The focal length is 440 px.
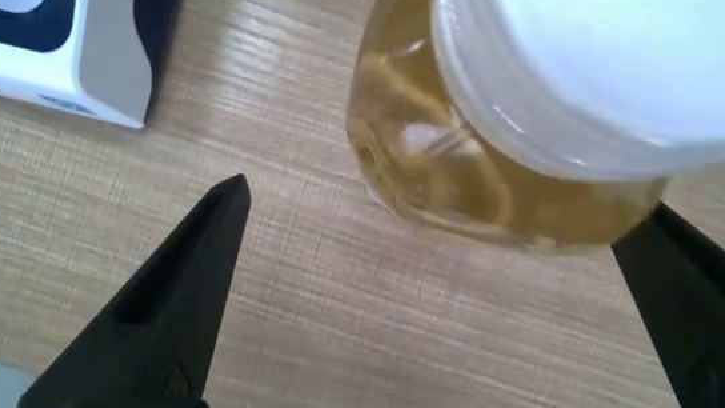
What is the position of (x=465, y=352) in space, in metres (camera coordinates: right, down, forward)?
(0.050, 0.070, 0.204)

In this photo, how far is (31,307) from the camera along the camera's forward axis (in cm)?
21.6

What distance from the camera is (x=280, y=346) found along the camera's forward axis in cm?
20.9

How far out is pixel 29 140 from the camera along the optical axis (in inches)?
8.58

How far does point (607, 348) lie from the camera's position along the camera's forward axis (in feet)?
0.656

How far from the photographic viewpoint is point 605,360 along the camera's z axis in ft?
0.655

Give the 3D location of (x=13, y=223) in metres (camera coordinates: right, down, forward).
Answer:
(-0.167, 0.009, 0.218)

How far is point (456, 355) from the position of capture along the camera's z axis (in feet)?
0.669

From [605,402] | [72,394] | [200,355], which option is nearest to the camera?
[72,394]

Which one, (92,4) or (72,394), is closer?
(72,394)

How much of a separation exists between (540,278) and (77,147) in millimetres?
230

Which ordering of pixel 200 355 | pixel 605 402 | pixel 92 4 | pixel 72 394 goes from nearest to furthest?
pixel 72 394 → pixel 200 355 → pixel 92 4 → pixel 605 402

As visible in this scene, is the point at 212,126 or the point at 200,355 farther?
the point at 212,126

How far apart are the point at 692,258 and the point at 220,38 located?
0.684 feet

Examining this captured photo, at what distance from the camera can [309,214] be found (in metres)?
0.210

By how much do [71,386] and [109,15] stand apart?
150mm

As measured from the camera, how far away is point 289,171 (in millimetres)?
211

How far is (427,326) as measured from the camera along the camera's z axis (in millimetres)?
205

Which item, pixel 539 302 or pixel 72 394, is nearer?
pixel 72 394

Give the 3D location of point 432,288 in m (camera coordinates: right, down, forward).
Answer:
(0.034, 0.040, 0.205)

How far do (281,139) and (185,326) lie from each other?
0.139 meters

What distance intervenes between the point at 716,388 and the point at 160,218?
213 mm

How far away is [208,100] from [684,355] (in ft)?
0.676
